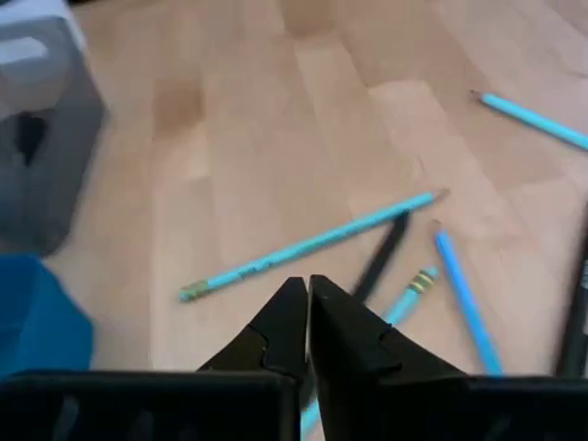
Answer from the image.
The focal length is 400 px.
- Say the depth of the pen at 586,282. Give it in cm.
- 22.0 cm
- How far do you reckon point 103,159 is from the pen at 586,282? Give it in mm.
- 350 mm
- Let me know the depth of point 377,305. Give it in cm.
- 23.3 cm
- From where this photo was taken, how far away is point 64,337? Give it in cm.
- 20.3 cm
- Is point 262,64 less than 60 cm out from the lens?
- yes
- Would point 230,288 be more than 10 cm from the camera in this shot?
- yes
